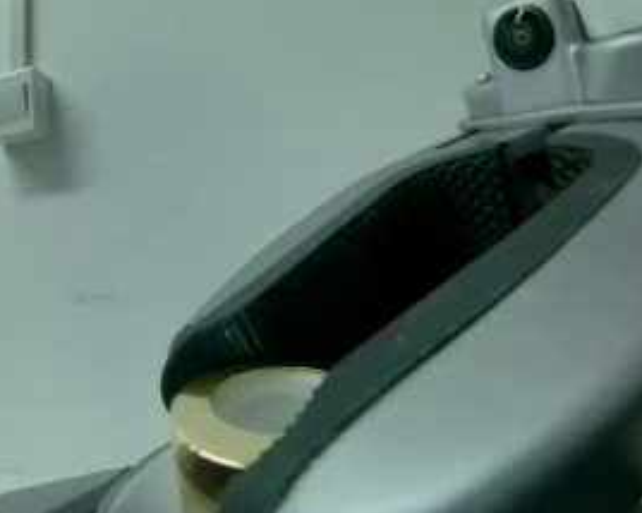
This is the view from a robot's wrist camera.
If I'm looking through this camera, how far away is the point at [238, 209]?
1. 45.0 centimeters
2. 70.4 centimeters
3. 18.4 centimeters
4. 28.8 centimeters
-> 1. 45.0 centimeters
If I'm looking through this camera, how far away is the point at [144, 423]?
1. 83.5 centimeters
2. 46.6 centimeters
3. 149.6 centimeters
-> 2. 46.6 centimeters
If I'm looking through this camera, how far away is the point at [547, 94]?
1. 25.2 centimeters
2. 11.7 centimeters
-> 2. 11.7 centimeters
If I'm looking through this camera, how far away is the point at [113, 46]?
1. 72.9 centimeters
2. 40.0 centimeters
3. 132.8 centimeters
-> 2. 40.0 centimeters
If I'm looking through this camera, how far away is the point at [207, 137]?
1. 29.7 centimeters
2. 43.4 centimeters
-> 2. 43.4 centimeters
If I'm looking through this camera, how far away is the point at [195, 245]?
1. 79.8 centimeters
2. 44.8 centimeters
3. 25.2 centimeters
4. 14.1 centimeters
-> 2. 44.8 centimeters
